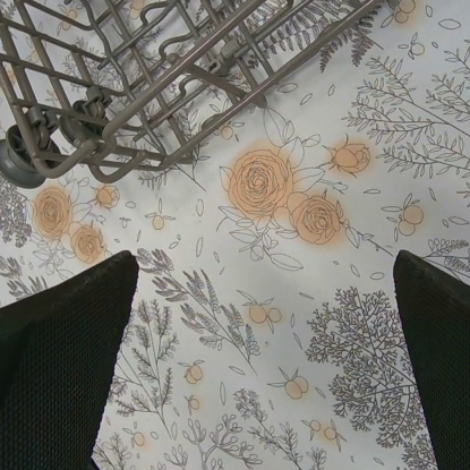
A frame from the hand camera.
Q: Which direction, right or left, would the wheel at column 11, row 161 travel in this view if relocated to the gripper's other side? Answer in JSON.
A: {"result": "right"}
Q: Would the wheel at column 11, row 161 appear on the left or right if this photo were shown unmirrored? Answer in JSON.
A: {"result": "left"}
